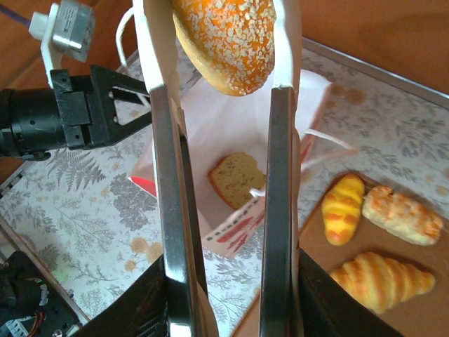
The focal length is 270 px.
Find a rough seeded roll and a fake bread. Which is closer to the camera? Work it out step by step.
Rough seeded roll: pixel (225, 35), depth ~ 12.1 cm
Fake bread: pixel (390, 210), depth ~ 42.0 cm
Compare the depths: 12.1 < 42.0
Answer: rough seeded roll
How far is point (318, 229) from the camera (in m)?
0.466
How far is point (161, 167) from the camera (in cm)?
8.4
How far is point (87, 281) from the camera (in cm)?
50.3
